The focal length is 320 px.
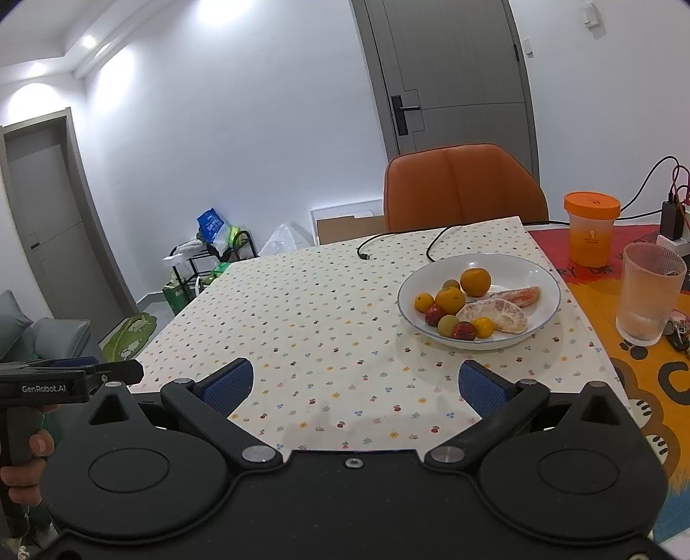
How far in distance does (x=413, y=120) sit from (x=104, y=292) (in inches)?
110.80

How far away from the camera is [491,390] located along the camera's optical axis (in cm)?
9.9

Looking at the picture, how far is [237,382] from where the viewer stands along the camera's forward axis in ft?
0.379

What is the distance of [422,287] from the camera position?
0.438 meters

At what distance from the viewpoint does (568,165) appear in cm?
120.4

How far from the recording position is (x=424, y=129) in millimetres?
1625

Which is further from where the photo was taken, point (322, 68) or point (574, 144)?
point (322, 68)

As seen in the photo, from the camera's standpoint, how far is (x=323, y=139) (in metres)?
1.750

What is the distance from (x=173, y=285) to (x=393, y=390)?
92.63 inches

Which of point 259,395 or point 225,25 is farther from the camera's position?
point 225,25

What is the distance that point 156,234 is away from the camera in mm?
2253

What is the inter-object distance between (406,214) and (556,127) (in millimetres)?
1149

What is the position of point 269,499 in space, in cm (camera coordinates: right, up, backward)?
(-1.4, -3.6, -4.4)

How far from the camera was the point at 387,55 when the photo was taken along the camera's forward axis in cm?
144.5

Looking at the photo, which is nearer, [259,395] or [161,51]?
[259,395]

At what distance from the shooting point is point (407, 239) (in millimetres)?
671

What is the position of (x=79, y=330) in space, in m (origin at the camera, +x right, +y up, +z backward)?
(-1.425, -0.233, -1.208)

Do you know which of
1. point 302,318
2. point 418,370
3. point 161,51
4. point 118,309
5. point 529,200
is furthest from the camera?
point 118,309

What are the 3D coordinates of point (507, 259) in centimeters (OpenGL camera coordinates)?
(22.3, 3.8, -43.2)

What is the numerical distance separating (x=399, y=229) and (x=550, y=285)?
1.419 feet

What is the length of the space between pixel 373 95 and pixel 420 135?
1.153 feet

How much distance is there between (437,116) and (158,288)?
2604mm

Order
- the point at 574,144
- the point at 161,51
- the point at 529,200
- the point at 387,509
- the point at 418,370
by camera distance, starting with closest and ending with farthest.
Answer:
the point at 387,509 < the point at 418,370 < the point at 529,200 < the point at 574,144 < the point at 161,51
